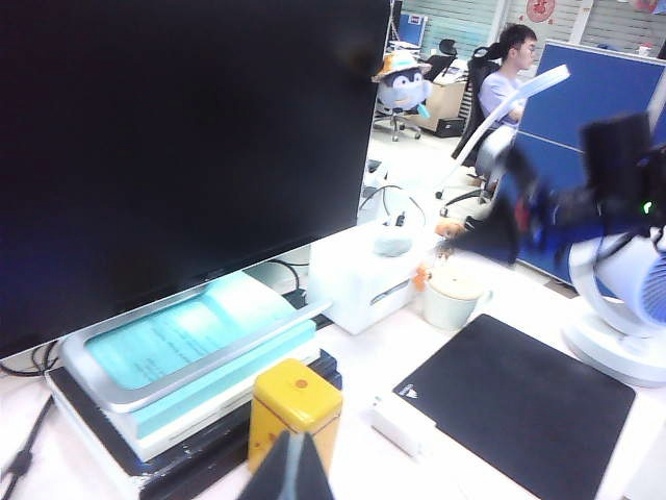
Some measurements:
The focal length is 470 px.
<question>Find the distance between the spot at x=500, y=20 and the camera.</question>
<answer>About 488.1cm</answer>
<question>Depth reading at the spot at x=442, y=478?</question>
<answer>About 56.6cm</answer>
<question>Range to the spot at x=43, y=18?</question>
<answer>About 32.0cm</answer>
